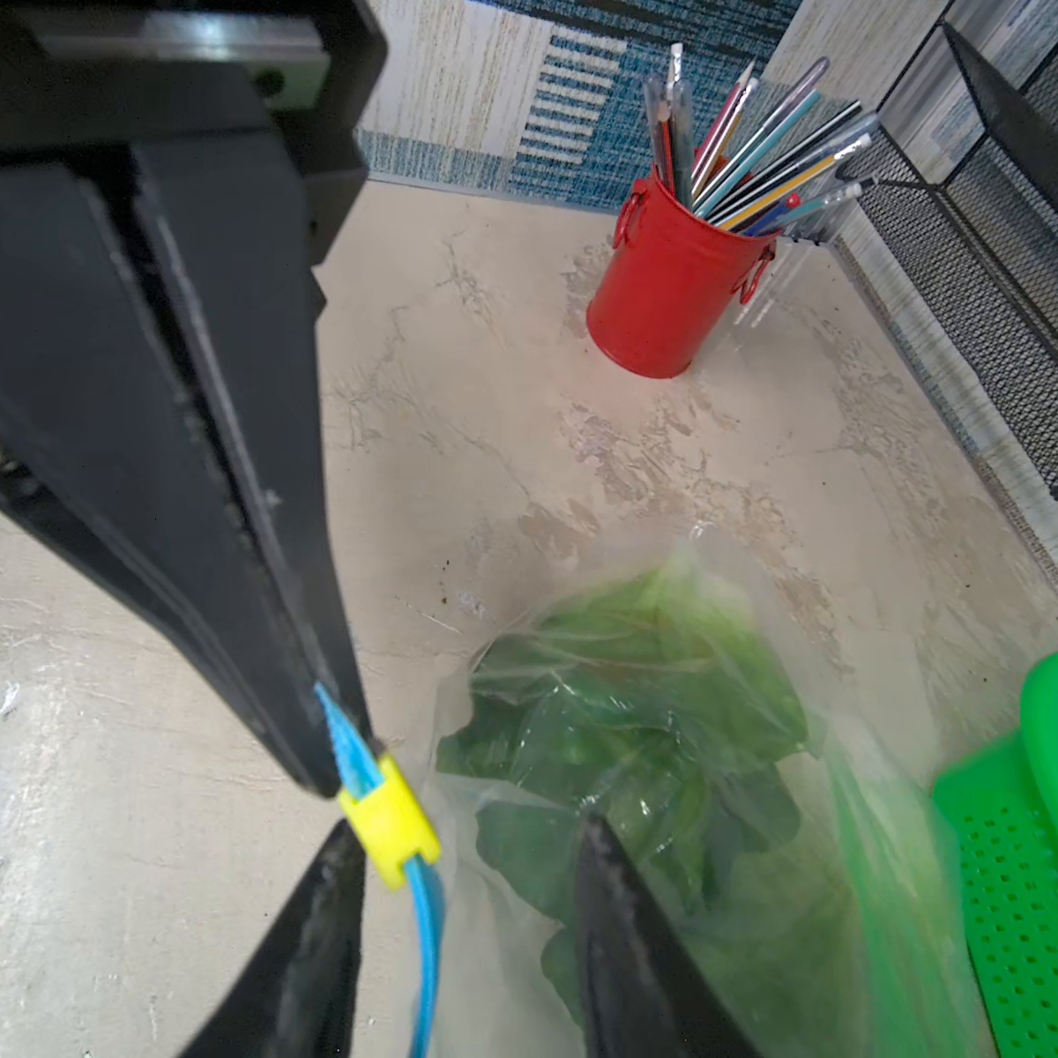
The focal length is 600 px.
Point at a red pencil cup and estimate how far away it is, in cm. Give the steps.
Position in the image: (685, 266)
Endpoints: (630, 370), (704, 220)
Apparent span = √((704 − 630)² + (370 − 220)²) = 167 px
Real span ≈ 11.2 cm
Distance = focal length × real span / apparent span = 600 × 11.2 / 167 = 40.2 cm
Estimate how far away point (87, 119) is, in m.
0.065
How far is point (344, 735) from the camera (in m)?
0.083
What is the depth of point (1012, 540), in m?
0.470
